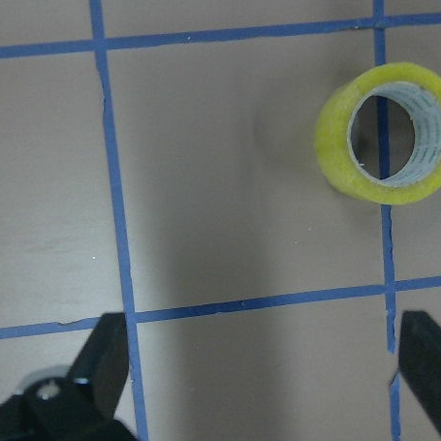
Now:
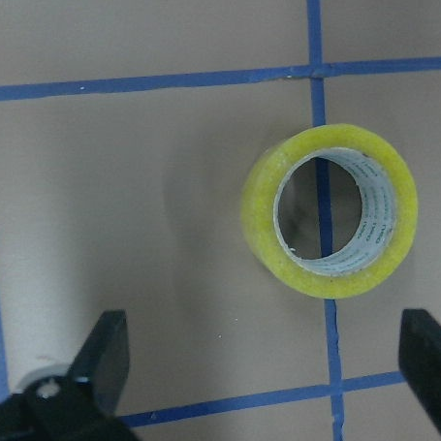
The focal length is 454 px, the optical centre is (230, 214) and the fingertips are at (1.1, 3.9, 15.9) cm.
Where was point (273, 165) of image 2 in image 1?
[348, 96]
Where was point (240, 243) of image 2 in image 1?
[314, 166]
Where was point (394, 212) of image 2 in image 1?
out of view
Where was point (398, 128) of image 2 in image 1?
out of view
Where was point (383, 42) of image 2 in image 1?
out of view
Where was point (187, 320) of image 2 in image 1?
[270, 228]
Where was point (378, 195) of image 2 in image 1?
[430, 124]
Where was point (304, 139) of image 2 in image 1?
[373, 74]
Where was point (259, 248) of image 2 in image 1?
[333, 165]
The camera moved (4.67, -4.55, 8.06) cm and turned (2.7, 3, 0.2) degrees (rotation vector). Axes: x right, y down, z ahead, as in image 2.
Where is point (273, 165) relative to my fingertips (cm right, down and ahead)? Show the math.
In image 1: (348, 96)
Lens distortion: small
Corrected for the turn = (348, 96) rotated by (-2.7, -3, -0.2) degrees = (321, 119)
Parallax in x = 321 - 273 = 48 px
Pixels from centre = 321 - 230 = 91 px
Depth = (focal length × move right - pixels from centre × move ahead) / parallax = (454 × 4.67 - 91 × 8.06) / 48 = (2120.18 - 733.46) / 48 = 1386.72 / 48 = 28.9 cm
Right of the camera = (x - centre x) × depth / focal length = (273 - 230) × 28.9 / 454 = 2.7 cm
Down from the camera = (y - centre y) × depth / focal length = (165 - 214) × 28.9 / 454 = -3.1 cm
Offset = (right, down, depth) - fingertips = (2.7, -3.1, 28.9) - (1.1, 3.9, 15.9) = (1.6, -7.0, 13.0) cm
If I closed now, would that point be between the fingertips? no
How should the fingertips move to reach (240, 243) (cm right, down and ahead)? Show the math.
In image 1: (314, 166)
Lens distortion: small
Corrected for the turn = (314, 166) rotated by (-2.7, -3, -0.2) degrees = (289, 188)
Parallax in y = 188 - 243 = -55 px
Pixels from centre = 188 - 214 = -26 px
Depth = (focal length × move down - pixels from centre × move ahead) / parallax = (454 × (-4.55) - (-26) × 8.06) / (-55) = (-2065.7 - (-209.56)) / (-55) = -1856.14 / (-55) = 33.7 cm
Right of the camera = (x - centre x) × depth / focal length = (240 - 230) × 33.7 / 454 = 0.7 cm
Down from the camera = (y - centre y) × depth / focal length = (243 - 214) × 33.7 / 454 = 2.2 cm
Offset = (right, down, depth) - fingertips = (0.7, 2.2, 33.7) - (1.1, 3.9, 15.9) = (-0.4, -1.7, 17.8) cm
If I closed now, would that point be between the fingertips? no
